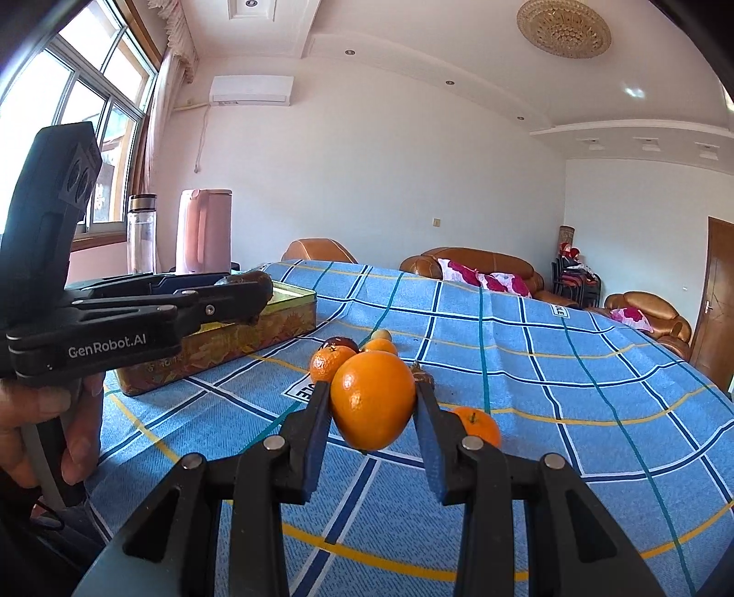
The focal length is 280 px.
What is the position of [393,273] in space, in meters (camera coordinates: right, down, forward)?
(0.045, -0.084, 0.543)

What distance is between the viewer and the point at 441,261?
2.687 metres

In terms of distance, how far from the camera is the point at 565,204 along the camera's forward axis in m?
3.571

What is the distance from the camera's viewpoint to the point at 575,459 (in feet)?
0.510

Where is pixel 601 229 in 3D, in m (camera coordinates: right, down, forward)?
(3.443, -1.288, 2.995)

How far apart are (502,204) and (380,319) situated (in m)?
3.525

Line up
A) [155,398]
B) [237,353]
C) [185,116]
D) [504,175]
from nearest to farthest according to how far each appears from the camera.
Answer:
1. [155,398]
2. [237,353]
3. [185,116]
4. [504,175]

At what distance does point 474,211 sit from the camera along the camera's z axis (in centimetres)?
306.4

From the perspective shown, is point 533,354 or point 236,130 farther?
point 236,130

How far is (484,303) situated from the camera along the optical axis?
457 millimetres

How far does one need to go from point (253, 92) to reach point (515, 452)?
2.918 metres

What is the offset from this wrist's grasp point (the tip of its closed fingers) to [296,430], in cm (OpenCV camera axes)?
(-2.4, 0.0, -4.7)

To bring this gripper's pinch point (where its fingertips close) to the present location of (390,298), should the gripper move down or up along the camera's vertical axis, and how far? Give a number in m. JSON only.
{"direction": "up", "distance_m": 0.067}

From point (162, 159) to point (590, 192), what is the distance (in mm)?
5567

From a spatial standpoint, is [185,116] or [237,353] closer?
[237,353]

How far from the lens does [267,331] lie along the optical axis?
0.319 metres

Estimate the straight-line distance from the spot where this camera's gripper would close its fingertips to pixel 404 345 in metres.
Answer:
0.239

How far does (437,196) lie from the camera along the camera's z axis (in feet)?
9.412

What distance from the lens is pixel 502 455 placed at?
0.218ft

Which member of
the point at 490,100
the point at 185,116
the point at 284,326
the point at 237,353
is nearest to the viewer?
the point at 237,353

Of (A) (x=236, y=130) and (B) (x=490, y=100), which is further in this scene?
(B) (x=490, y=100)

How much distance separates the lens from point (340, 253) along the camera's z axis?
1.562 metres

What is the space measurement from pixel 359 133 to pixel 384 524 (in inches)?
117.64

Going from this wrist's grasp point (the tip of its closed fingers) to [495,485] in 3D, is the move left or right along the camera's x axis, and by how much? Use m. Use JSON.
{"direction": "right", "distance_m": 0.030}

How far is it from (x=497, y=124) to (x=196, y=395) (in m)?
4.122

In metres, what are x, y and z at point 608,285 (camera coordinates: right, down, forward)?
(3.427, -0.444, 2.953)

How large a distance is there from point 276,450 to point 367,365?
0.049 metres
